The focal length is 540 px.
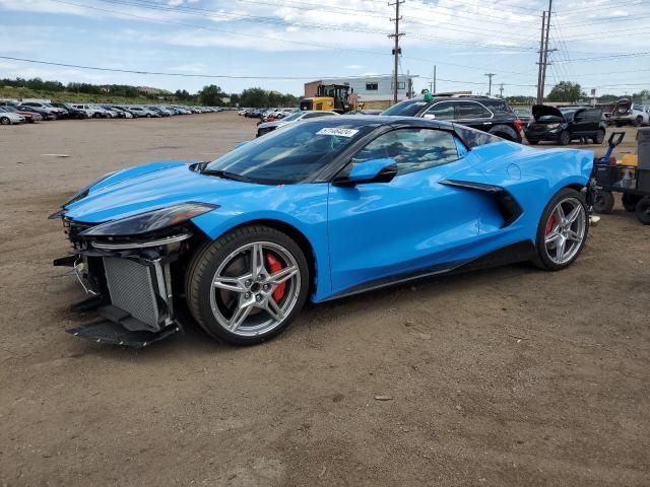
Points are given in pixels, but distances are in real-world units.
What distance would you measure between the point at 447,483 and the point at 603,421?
3.13ft

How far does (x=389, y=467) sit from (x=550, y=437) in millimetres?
795

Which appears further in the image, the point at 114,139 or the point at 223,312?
the point at 114,139

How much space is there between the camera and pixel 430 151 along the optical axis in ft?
13.8

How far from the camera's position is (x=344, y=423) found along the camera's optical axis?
2.60 m

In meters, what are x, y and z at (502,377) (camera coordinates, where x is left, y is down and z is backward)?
(-0.99, 0.75, -3.02)

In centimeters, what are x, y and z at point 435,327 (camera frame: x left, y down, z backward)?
(-75, 57, -370)

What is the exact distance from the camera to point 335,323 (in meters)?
3.76

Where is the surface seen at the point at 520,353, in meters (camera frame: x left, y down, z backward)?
(-1.20, 0.68, -3.31)

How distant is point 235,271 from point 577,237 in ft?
11.1

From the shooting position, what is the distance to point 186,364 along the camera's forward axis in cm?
316

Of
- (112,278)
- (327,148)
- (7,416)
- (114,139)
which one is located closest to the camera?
(7,416)

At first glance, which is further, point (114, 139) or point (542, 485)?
point (114, 139)

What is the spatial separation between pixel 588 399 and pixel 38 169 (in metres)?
13.1

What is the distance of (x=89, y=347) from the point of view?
3.35 m

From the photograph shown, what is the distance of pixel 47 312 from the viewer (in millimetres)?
3871

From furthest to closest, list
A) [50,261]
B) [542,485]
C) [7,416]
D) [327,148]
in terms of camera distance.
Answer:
[50,261]
[327,148]
[7,416]
[542,485]

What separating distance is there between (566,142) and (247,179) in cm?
2050

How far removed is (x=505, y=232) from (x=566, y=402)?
6.09 feet

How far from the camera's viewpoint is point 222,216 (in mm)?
3141

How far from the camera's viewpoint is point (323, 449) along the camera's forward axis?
7.90 feet

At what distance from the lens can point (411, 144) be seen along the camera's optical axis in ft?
13.6

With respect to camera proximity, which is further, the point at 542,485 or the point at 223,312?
the point at 223,312
